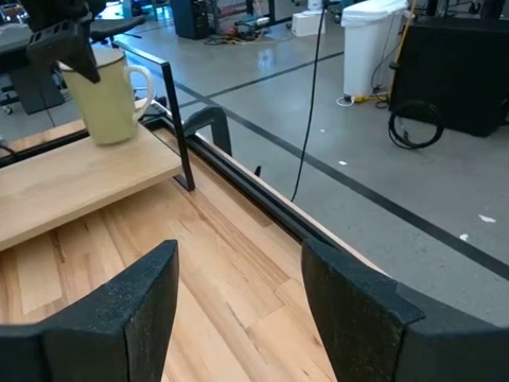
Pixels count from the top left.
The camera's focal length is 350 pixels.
How far does the hand need to go straight ahead to be even with the mug at (111, 115)? Reply in plain English.
Counting only the direction the gripper points, the mug at (111, 115) is ahead of the jaw tips by 41.0 cm.
The mug at (111, 115), left of the hand or right of it? Reply in plain English.
With respect to the fingers, the mug at (111, 115) is located on the left.
